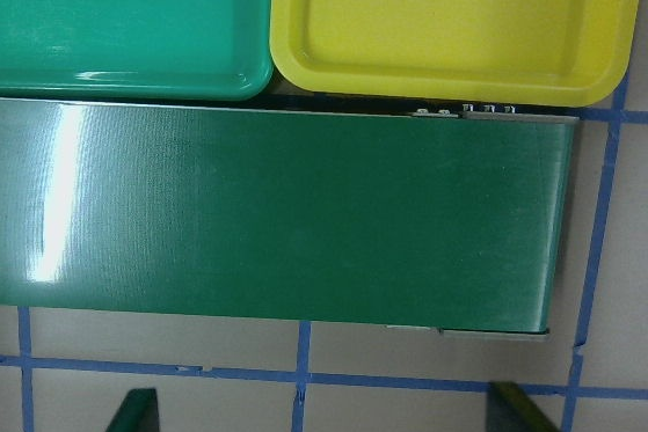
in-hand camera vertical offset from the gripper's centerline to the green tray at 133,12:
up 178 mm
in-hand camera vertical offset from the gripper's centerline to the yellow tray at 481,13:
up 176 mm
the yellow tray at 481,13 L/R of the gripper:
right
the green tray at 133,12 side-to-side offset from the jaws:
left 127 mm
